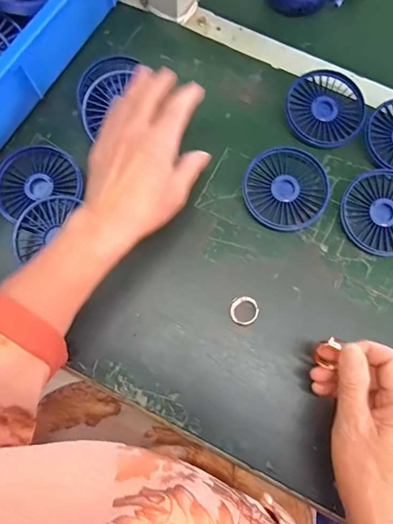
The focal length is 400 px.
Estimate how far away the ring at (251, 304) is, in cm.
38.0
